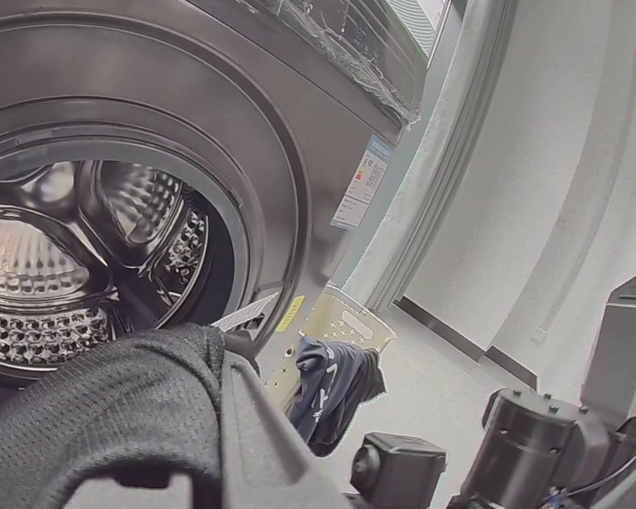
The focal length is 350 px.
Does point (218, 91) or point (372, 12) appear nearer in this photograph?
point (218, 91)

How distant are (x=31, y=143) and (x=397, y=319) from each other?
238.5cm

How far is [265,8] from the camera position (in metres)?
0.199

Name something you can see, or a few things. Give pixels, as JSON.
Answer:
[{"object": "bunched garment", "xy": [95, 435]}]

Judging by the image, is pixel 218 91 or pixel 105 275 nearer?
pixel 218 91

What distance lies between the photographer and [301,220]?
36.0 cm

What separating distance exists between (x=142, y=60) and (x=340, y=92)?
187 mm

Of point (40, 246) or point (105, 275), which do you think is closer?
point (40, 246)

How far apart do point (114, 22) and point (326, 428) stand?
2.653ft

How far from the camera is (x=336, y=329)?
1.080 m

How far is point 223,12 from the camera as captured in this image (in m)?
0.181

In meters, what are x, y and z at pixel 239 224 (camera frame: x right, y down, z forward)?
(-0.067, -0.026, 0.300)

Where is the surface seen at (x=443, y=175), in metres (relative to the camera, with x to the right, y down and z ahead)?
(0.769, -0.438, 2.088)

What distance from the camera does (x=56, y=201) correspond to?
403 mm

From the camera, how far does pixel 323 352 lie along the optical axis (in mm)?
665

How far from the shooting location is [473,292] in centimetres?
231.8

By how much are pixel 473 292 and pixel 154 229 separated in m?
2.192

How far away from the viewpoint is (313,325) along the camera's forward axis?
109.2 centimetres
